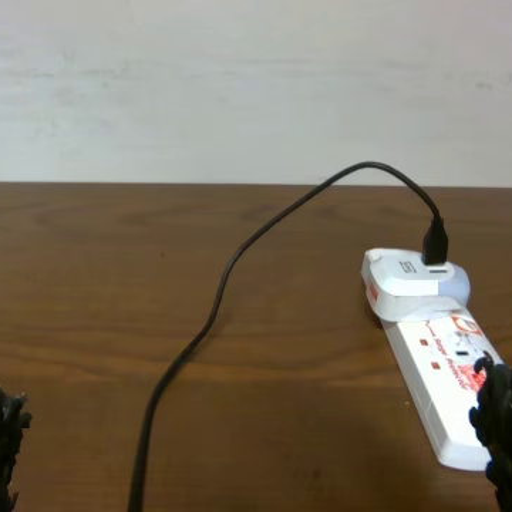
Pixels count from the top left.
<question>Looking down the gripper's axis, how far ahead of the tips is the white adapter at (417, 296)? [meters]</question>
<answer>Approximately 0.212 m</answer>
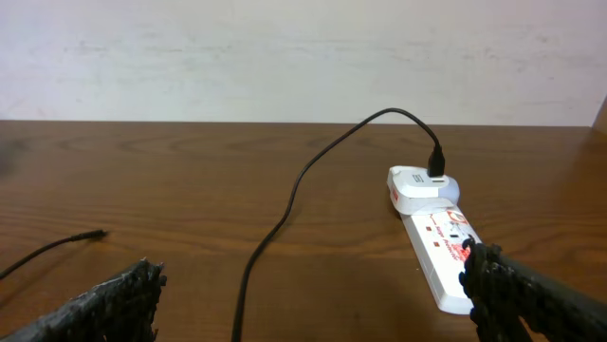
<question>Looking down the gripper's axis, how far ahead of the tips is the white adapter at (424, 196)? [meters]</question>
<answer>Approximately 0.213 m</answer>
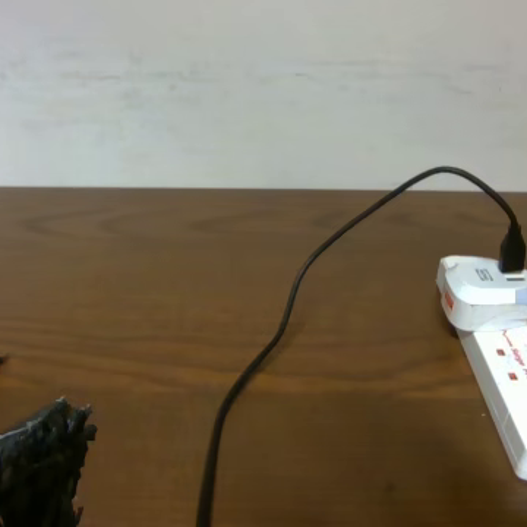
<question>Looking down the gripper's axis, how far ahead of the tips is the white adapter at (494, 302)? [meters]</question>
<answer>Approximately 0.213 m</answer>
